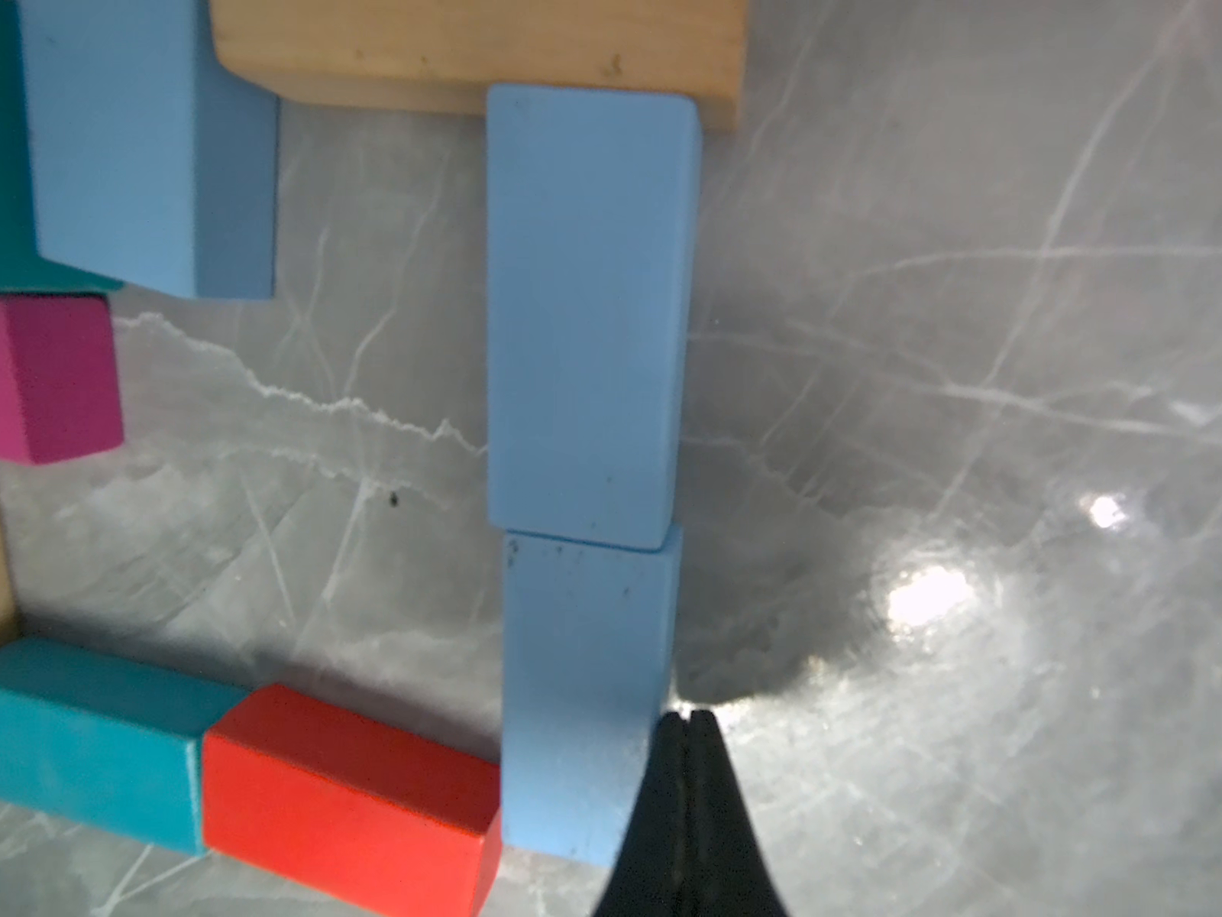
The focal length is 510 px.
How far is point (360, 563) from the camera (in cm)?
10.7
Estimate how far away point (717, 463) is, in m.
0.092
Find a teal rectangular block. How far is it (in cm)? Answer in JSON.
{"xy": [76, 740], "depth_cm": 10.6}
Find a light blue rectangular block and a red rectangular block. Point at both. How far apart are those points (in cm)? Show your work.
Light blue rectangular block: pixel (585, 690), depth ≈ 9.0 cm
Red rectangular block: pixel (347, 802), depth ≈ 10.0 cm
Offset across the image ≈ 5.4 cm
Depth offset = 10.0 - 9.0 = 1.0 cm
Straight-line distance = √(offset across the image² + depth offset²) = √(5.4² + 1.0²) = 5.5 cm
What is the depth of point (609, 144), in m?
0.070
